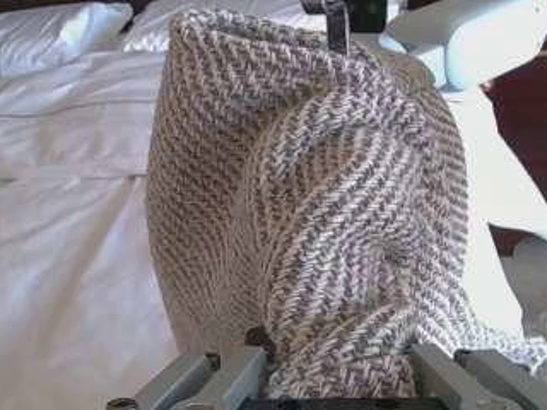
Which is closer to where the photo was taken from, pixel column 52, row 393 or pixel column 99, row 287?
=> Pixel column 52, row 393
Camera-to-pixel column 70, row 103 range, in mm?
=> 1361 mm
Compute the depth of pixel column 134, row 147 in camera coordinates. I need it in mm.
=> 1182 mm
